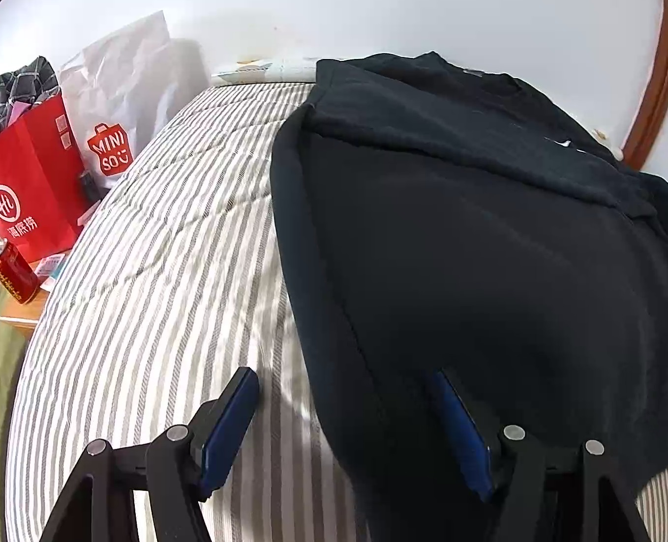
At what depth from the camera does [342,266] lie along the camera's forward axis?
0.151 meters

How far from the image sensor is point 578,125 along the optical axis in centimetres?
39.4

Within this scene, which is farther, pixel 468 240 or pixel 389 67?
pixel 389 67

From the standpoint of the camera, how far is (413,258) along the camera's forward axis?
15.5cm

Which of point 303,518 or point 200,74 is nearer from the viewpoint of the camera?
point 303,518

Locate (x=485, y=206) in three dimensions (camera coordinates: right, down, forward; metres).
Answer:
(0.102, -0.046, 0.186)

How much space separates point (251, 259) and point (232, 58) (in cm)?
46.0

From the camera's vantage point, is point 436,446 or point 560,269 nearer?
point 436,446

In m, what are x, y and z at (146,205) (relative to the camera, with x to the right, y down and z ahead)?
(-0.147, -0.054, 0.203)

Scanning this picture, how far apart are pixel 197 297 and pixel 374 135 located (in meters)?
0.177

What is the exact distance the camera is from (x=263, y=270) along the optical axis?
0.540 feet

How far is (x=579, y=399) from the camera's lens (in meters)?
0.103

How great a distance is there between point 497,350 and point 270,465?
0.111m

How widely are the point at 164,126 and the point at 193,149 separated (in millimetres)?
226

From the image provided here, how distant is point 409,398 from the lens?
109mm

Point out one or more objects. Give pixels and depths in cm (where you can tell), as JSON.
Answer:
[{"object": "red can", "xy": [14, 272]}, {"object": "striped bed cover", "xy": [154, 258], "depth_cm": 16.7}, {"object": "red paper bag", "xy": [31, 189]}, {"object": "white shopping bag", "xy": [119, 100], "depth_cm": 32.3}]

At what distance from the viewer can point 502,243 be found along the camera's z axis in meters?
0.163

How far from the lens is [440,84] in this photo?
1.246ft
